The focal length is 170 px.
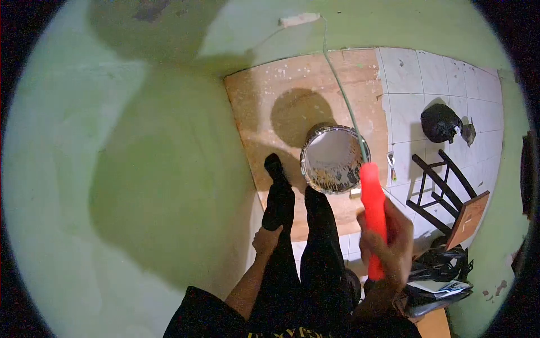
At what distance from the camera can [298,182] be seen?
40.65 inches

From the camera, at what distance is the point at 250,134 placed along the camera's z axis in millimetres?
973

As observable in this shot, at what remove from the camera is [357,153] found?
2.333ft

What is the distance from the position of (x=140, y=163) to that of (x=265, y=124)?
26.85 inches

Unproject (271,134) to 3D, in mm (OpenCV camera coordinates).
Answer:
(11, -225, 952)

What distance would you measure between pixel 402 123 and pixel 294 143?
2.227ft

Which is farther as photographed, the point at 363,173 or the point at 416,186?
the point at 416,186

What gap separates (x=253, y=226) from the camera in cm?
96.6

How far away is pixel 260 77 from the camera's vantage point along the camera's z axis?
32.01 inches

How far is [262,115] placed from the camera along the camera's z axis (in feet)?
2.975

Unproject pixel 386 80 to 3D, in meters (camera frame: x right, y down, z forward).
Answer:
(0.656, -0.531, 0.705)

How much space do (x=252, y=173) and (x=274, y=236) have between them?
56.7 cm

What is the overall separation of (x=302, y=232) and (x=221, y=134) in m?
0.843

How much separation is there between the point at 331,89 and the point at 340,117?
0.157m

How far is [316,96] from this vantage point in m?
0.805

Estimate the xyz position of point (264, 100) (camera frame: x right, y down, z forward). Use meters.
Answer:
(-0.026, -0.399, 0.868)

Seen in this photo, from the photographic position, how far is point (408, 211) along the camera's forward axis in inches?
38.67

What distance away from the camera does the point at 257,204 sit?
1.078 meters

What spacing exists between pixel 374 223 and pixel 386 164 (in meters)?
0.927
